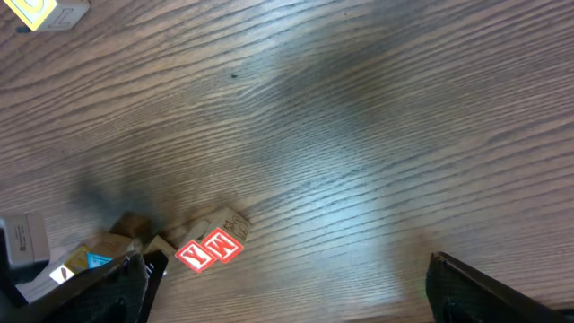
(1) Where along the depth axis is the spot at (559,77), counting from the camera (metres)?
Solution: Somewhere near 0.189 m.
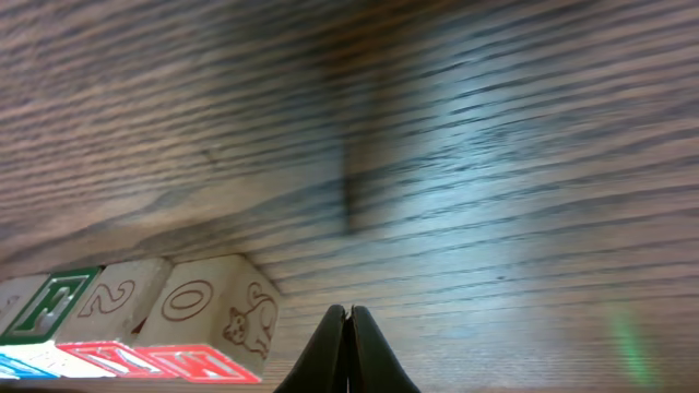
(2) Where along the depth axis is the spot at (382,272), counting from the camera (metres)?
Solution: Somewhere near 0.115 m.
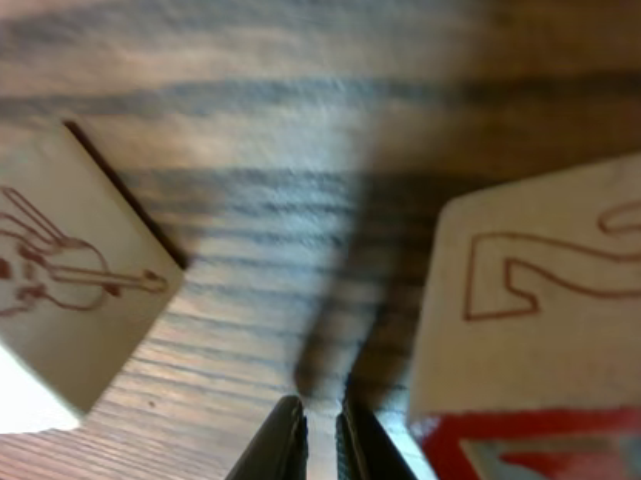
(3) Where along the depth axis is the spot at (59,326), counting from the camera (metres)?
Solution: Somewhere near 0.062 m.
